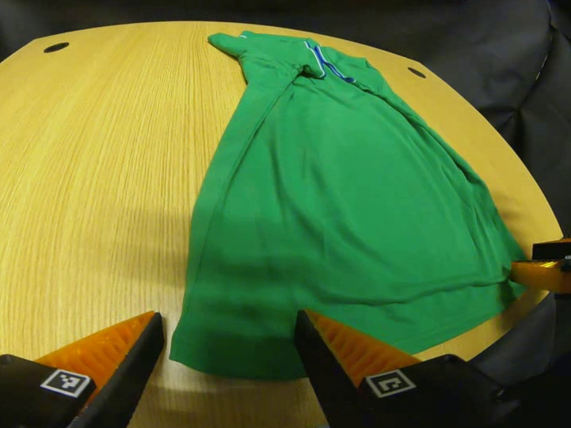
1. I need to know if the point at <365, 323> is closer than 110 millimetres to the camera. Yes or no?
No.
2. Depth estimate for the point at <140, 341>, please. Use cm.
Around 8.3 centimetres.
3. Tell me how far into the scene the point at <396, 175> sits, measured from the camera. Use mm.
Around 223 millimetres.
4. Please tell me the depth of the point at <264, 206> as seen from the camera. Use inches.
Around 6.4 inches.
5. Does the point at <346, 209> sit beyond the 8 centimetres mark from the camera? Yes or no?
Yes.
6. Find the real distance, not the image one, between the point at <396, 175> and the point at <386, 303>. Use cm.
Around 13.2 centimetres.
